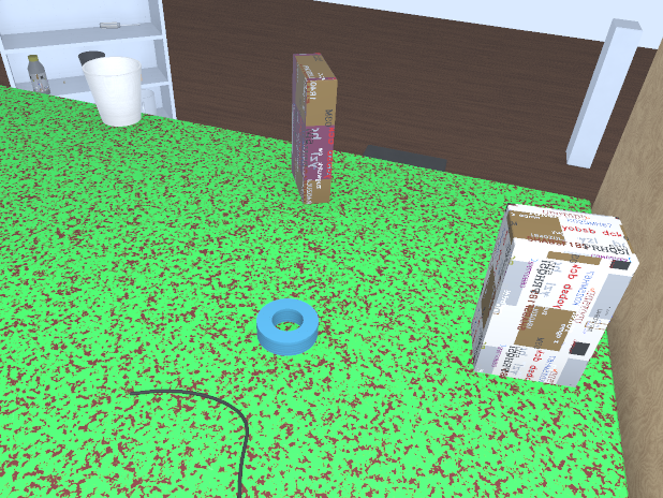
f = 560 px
Pick the nearer of point (70, 60) and the cup near (116, 89).
=> The cup near (116, 89)
Please tell me the depth of the box near (312, 127) as seen from the camera.
=> 699 millimetres
Estimate, in the real 3D scene, the distance from the cup near (116, 89) to point (612, 284).
=> 757 millimetres
Let me know the depth of point (366, 277).
=> 655 millimetres
Quick one: depth of point (584, 324)?
=> 492 millimetres
Is the separation between point (599, 230) and the camera under 400 millimetres?
=> No
Guess how far point (275, 147) is from the lens.
=> 895 millimetres
Please report the distance between the lens and point (612, 284).
=> 462 millimetres
